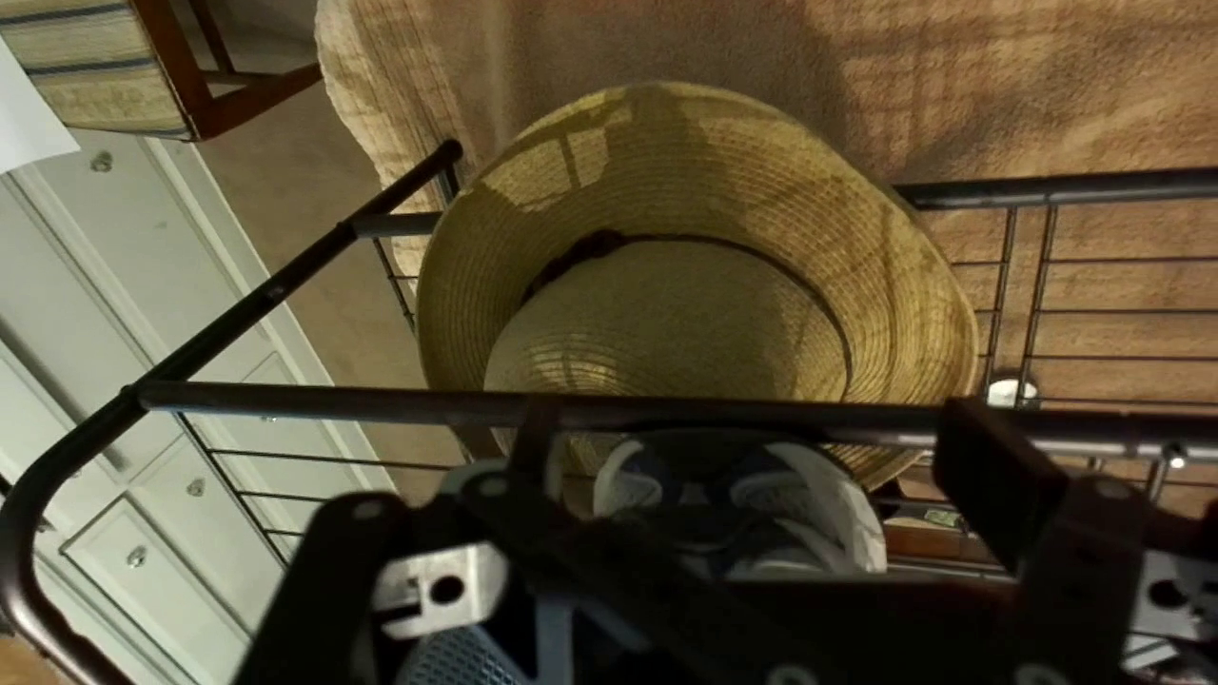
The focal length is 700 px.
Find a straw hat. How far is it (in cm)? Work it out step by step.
Location: (670, 258)
Edge pixels: (435, 232), (935, 248)
Apparent span = √((935 − 435)² + (248 − 232)²) = 500 px
True span ≈ 26.0 cm
Depth = focal length × true span / apparent span = 700 × 26.0 / 500 = 36.4 cm
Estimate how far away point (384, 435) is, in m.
2.121
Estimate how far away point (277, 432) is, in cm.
185.0
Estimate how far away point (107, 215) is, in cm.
146.9
